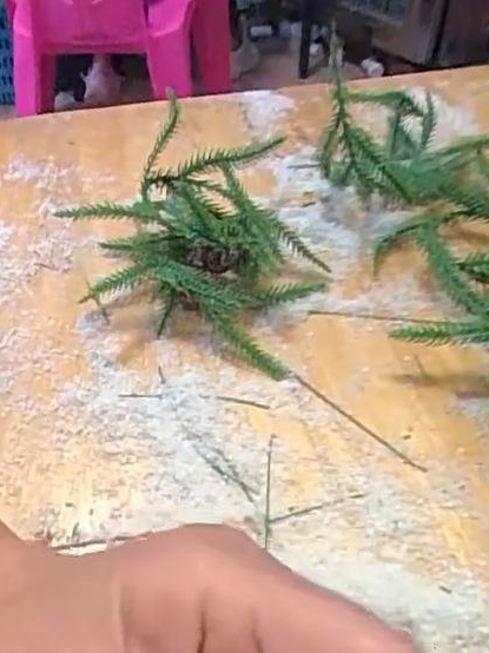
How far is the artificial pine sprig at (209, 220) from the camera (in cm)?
37.5
